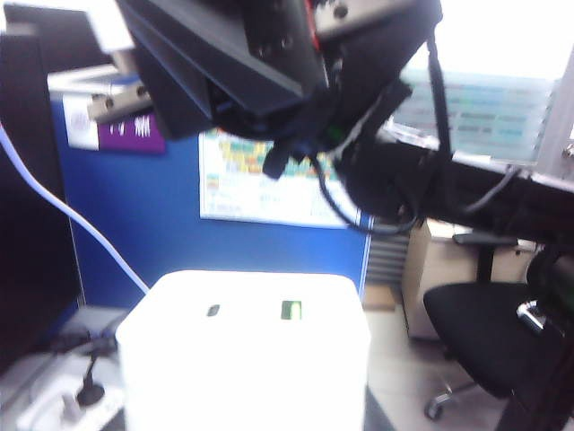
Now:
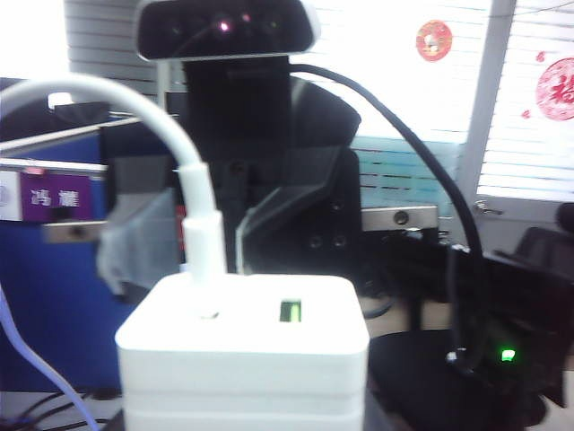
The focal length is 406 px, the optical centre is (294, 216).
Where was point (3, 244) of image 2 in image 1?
[83, 171]
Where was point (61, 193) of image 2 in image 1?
[136, 123]
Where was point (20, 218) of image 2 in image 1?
[98, 146]
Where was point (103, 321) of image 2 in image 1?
[176, 249]
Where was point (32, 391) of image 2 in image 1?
[114, 309]
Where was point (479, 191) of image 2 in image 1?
[571, 135]
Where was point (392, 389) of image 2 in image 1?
[454, 337]
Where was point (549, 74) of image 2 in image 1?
out of view
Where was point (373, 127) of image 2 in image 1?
[454, 60]
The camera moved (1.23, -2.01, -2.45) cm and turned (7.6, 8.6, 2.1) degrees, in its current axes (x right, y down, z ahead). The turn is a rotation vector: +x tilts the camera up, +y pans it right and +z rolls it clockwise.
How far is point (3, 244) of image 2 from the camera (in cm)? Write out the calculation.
Same point in image 1: (83, 171)
Lens distortion: small
With the camera's turn undone = (83, 171) rotated by (-7.6, -8.6, -2.1) degrees = (-1, 233)
Parallax in y = 233 − 244 = -11 px
Pixels from centre = 233 − 216 = 17 px
Depth = (focal length × move down − pixels from centre × move ahead) / parallax = (406 × (-2.01) − 17 × (-2.45)) / (-11) = (-816.06 − (-41.65)) / (-11) = -774.41 / (-11) = 70.4 cm
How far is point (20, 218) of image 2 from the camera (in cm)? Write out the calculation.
Same point in image 1: (98, 146)
Lens distortion: small
With the camera's turn undone = (98, 146) rotated by (-7.6, -8.6, -2.1) degrees = (18, 206)
Parallax in y = 206 − 218 = -12 px
Pixels from centre = 206 − 216 = -10 px
Depth = (focal length × move down − pixels from centre × move ahead) / parallax = (406 × (-2.01) − (-10) × (-2.45)) / (-12) = (-816.06 − 24.5) / (-12) = -840.56 / (-12) = 70.0 cm
